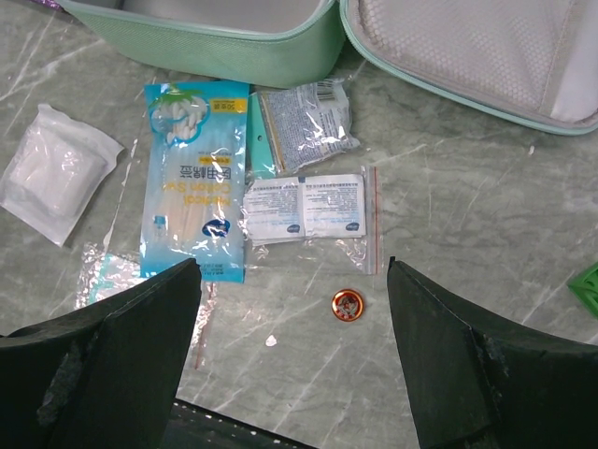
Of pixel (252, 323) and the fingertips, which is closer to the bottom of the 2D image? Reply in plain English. Pixel (252, 323) is closer to the bottom edge than the fingertips.
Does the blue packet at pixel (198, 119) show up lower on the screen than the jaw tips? No.
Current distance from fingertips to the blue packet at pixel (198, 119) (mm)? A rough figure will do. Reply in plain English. Roughly 214 millimetres.
